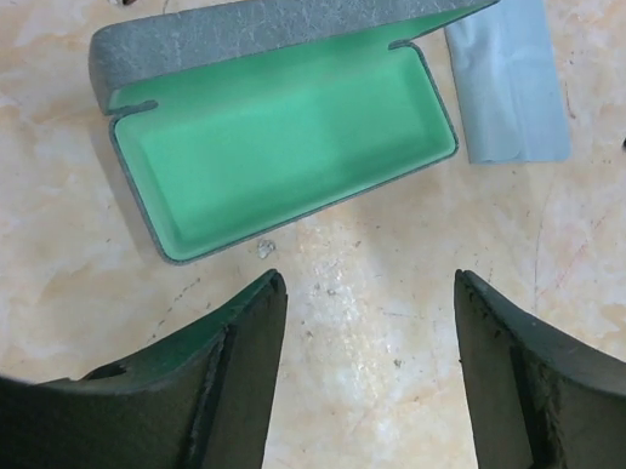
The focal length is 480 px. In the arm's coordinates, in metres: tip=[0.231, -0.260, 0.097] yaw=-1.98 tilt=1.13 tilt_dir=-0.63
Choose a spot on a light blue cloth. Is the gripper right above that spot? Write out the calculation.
Light blue cloth: pixel (513, 115)
Going straight down, the gripper lands at: (297, 298)
Offset right in the image ≈ 0.137 m
Offset up in the image ≈ 0.118 m
Image right, in the arm's axes = (cos(yaw), sin(yaw)) = (cos(-1.98), sin(-1.98)) = (-0.398, -0.917)
Image up, in the arm's axes = (-sin(yaw), cos(yaw)) = (0.917, -0.398)
Move = offset right · image right + offset up · image up = 0.137 · (-0.398, -0.917) + 0.118 · (0.917, -0.398) = (0.054, -0.173) m
Target = tip + move = (0.231, -0.260) + (0.054, -0.173) = (0.285, -0.433) m
Distance to move = √(0.054² + (-0.173)²) = 0.181 m
Lined up (within 0.02 m)? 0.181 ≥ 0.02, so no
